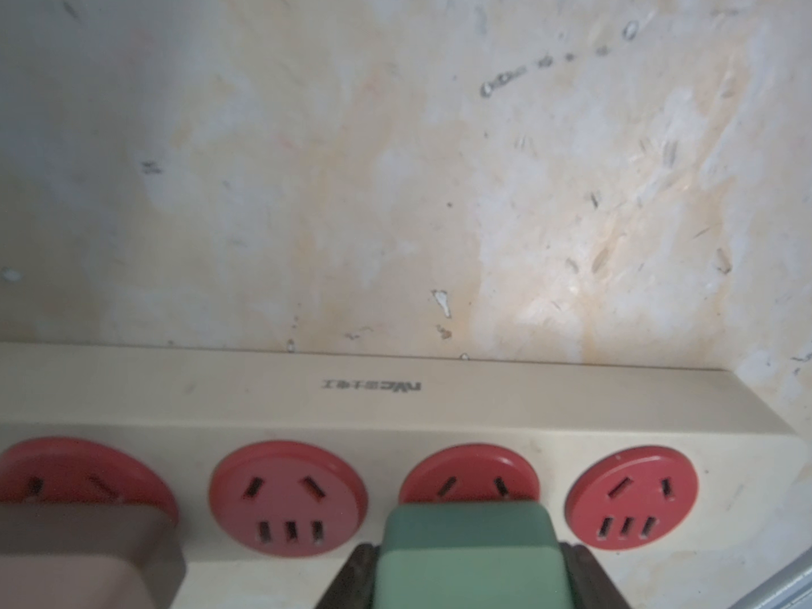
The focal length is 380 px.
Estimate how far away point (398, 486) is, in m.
0.094
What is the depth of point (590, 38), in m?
0.077
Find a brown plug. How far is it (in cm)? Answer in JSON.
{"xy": [35, 567], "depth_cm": 7.4}
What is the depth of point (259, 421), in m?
0.083
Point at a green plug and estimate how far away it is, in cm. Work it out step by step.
Pixel: (466, 584)
Opposite edges: (373, 579), (568, 579)
Apparent span = 568 − 373 = 195 px
Physical span ≈ 3.9 cm
Distance from the camera = focal length × physical span ÷ apparent span = 380 × 3.9 ÷ 195 = 7.6 cm
